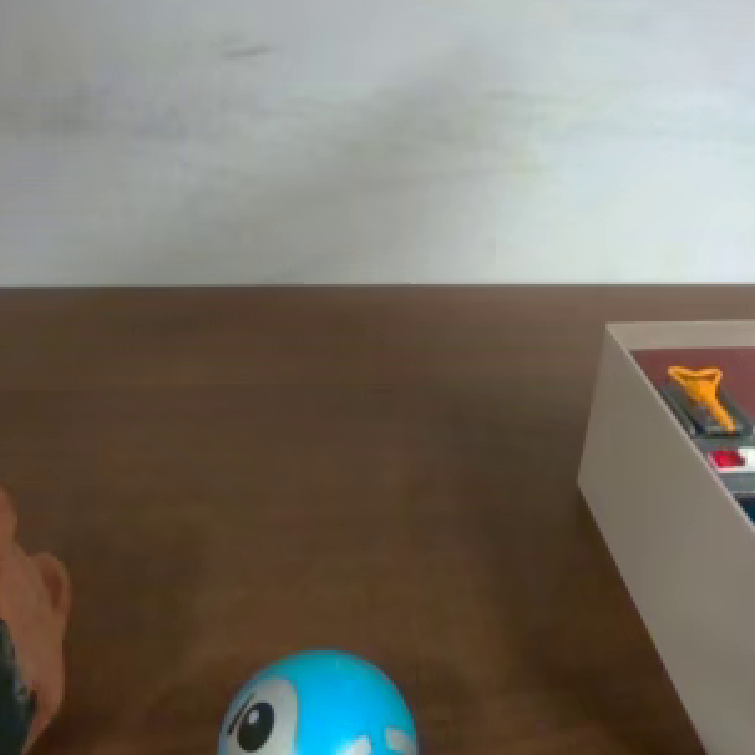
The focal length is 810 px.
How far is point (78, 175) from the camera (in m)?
0.56
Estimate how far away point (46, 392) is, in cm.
46.5
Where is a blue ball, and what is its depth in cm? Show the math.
Position in the image: (320, 728)
Edges: (220, 735), (414, 735)
Apparent size = 414 - 220 = 194 px
Real size ~ 5.5 cm
Distance from the camera = focal length * real size / apparent size = 810 * 5.5 / 194 = 23.0 cm
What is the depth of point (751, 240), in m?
0.65
